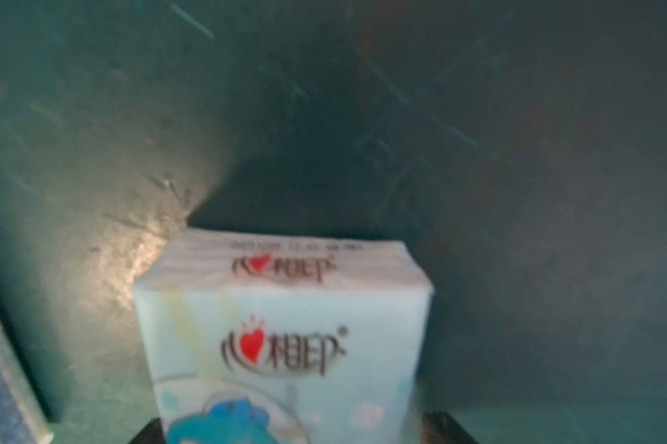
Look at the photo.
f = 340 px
**Question:** Which one, up or down in the camera frame, makes the tool point straight at the blue cartoon packet?
**Answer:** up

